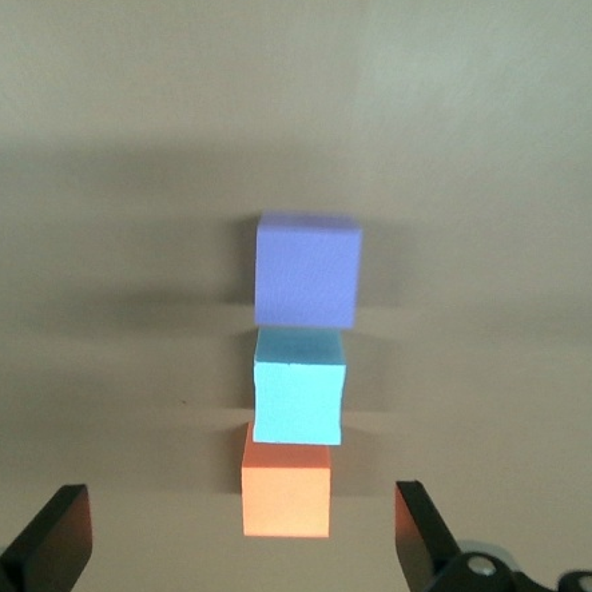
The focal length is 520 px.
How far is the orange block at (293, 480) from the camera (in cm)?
36.3
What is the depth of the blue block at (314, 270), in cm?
30.4
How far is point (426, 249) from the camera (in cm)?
35.7
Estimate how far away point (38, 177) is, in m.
0.35
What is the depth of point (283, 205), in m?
0.35
